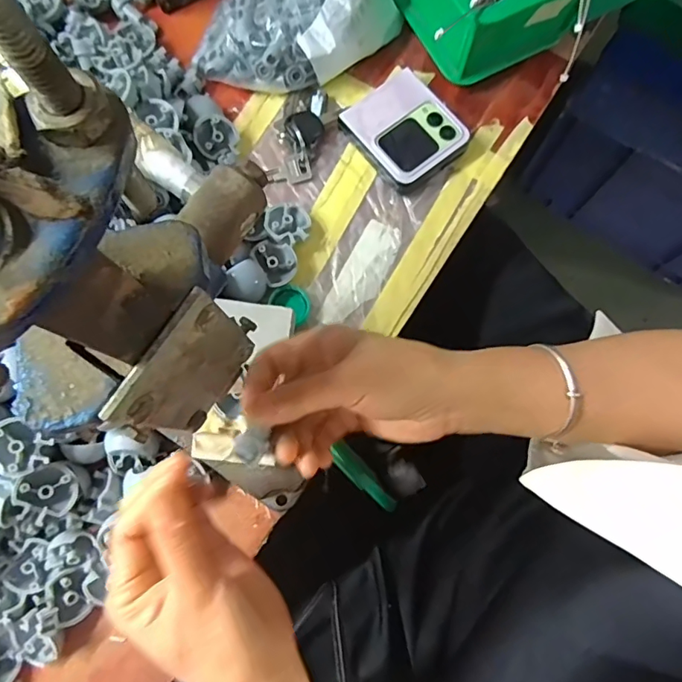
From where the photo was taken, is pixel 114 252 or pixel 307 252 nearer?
pixel 114 252

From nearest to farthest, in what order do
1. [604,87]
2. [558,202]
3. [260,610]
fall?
[260,610] < [604,87] < [558,202]

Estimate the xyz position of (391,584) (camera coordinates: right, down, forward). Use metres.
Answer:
(0.044, 0.214, 0.444)

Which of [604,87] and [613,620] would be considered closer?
[613,620]

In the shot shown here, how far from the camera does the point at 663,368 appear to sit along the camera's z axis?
299mm

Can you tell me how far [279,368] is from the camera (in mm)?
296

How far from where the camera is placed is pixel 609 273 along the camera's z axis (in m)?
1.227

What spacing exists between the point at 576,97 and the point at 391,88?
716mm

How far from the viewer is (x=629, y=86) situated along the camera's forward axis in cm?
93.6

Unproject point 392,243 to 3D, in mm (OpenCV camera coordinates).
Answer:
(43, -81, 420)

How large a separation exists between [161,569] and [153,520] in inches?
0.94

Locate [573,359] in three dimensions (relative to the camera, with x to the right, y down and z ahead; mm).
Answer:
(144, 12, 311)

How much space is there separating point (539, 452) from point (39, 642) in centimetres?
37.8

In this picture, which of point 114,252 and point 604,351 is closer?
point 114,252

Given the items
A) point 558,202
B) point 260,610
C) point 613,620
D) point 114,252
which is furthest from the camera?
point 558,202

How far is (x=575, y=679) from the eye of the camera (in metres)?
0.224

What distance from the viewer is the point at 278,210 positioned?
0.415 meters

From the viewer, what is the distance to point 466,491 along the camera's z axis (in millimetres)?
468

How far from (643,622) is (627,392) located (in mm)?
134

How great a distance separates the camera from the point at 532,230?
1.262m

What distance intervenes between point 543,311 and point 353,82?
0.278 m

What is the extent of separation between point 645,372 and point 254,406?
0.754 ft

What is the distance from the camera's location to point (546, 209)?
1.205 meters
